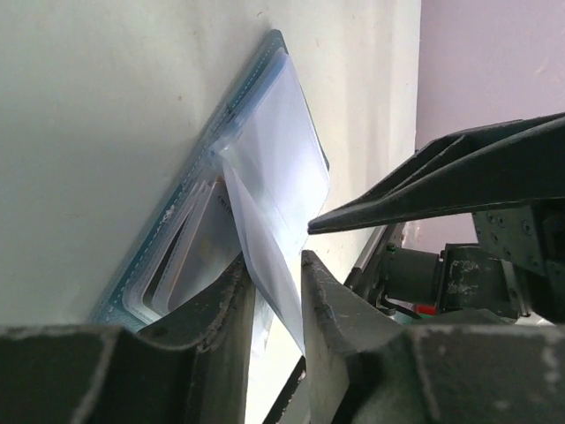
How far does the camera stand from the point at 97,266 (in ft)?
0.384

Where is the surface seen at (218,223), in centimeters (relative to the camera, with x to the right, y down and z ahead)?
(-2.6, 0.5, 15.4)

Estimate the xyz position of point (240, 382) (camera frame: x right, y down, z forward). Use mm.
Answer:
(-10, 41, 91)

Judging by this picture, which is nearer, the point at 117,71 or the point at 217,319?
the point at 217,319

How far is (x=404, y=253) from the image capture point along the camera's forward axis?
0.445 m

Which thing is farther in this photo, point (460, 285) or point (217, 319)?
point (460, 285)

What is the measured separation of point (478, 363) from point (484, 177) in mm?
107

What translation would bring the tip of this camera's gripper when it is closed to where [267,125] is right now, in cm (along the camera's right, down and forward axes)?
(-0.5, -6.0, 3.3)

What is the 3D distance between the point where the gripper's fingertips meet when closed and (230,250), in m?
0.025

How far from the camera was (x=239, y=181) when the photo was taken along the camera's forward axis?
0.159m

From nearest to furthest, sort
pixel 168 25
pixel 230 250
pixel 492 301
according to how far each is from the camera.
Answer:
pixel 168 25, pixel 230 250, pixel 492 301

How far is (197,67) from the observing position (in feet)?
0.479

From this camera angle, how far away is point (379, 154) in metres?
0.418

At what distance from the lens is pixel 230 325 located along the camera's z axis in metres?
0.079

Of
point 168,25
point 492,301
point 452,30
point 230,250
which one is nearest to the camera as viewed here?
point 168,25

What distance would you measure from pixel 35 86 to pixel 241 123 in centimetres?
8.5

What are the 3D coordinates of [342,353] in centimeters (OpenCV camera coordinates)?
(0.8, 1.8, 4.8)

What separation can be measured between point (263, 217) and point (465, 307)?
11.51 inches

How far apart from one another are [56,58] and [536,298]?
20.4 cm

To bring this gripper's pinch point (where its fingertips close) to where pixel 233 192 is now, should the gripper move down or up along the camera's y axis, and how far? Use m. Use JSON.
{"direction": "up", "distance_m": 0.026}

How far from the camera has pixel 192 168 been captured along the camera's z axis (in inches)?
5.88

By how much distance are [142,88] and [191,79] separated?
2.5 cm

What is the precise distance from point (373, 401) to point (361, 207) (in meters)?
0.121

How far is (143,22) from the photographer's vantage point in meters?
0.121

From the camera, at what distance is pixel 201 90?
0.150 meters

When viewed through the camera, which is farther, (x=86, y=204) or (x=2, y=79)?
(x=86, y=204)

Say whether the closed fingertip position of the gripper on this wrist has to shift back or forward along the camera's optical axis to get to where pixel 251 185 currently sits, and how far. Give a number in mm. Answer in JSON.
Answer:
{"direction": "forward", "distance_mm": 25}
